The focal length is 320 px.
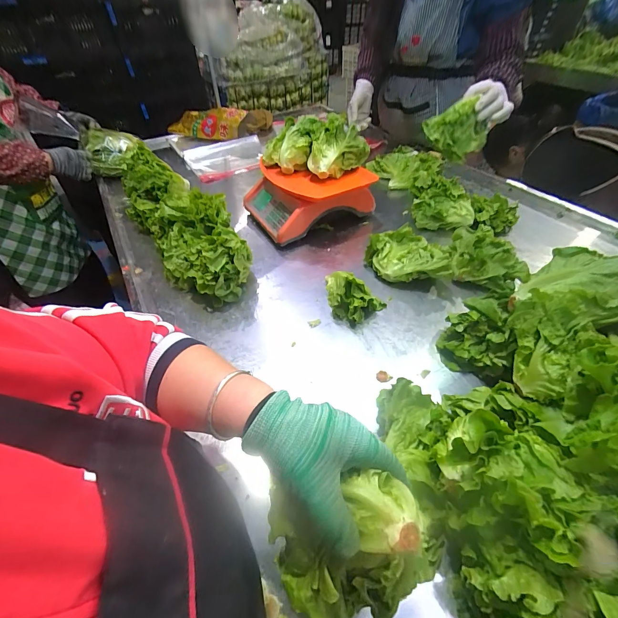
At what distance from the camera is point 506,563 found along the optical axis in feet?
0.99

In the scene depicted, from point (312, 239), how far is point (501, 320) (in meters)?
0.50

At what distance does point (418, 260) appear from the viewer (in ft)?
2.27

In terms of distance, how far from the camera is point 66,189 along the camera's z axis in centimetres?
176.4

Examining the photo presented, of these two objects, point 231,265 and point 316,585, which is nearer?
point 316,585

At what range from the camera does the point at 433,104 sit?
105.0 cm

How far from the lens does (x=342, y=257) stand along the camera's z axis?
0.81 m

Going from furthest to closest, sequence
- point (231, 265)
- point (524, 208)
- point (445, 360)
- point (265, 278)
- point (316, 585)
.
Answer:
1. point (524, 208)
2. point (265, 278)
3. point (231, 265)
4. point (445, 360)
5. point (316, 585)

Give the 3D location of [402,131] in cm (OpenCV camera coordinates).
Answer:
(35.2, -66.7, 120.5)

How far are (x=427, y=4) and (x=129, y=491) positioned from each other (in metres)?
1.25

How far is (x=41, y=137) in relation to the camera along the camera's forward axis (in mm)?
963

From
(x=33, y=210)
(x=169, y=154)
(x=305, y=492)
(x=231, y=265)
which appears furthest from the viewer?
(x=169, y=154)

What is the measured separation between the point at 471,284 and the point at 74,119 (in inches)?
56.52

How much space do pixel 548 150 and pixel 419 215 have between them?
742mm

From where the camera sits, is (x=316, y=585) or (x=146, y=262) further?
(x=146, y=262)

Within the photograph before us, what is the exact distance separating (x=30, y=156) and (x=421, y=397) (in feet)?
3.72

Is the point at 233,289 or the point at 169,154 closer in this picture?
the point at 233,289

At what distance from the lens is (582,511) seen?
11.16 inches

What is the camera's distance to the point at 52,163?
0.94 metres

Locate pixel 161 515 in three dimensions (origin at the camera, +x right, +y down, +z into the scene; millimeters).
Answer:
(-89, 125, 194)

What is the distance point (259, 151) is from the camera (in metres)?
1.32

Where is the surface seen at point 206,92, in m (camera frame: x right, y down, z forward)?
(-0.681, -1.440, 2.135)

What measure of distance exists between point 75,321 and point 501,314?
551 mm
